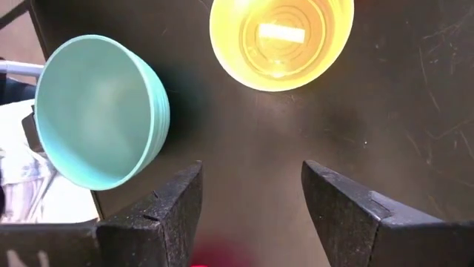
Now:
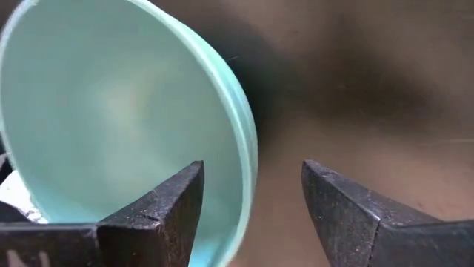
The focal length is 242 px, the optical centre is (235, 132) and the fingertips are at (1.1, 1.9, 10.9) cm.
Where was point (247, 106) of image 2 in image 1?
[166, 116]
